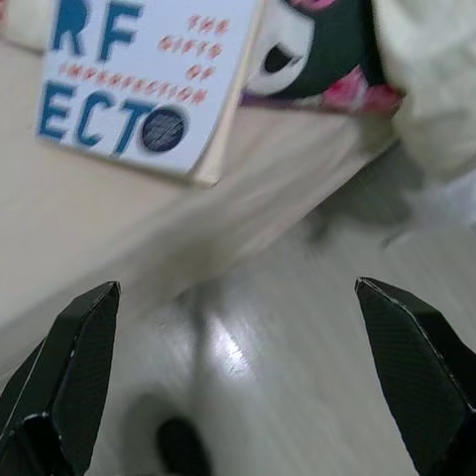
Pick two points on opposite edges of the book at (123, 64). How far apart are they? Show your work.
Actual size: about 11.8 cm
Edges: (48, 45), (240, 95)
Size in pixels = sqrt((240 - 48)^2 + (95 - 45)^2) = 198 px
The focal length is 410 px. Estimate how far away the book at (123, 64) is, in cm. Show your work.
Depth = focal length * actual size / size in pixels = 410 * 11.8 / 198 = 24.4 cm
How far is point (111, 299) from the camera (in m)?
0.107
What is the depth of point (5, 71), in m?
0.273
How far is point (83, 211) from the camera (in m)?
0.256
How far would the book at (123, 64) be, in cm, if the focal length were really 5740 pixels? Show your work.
Depth = focal length * actual size / size in pixels = 5740 * 11.8 / 198 = 342.1 cm
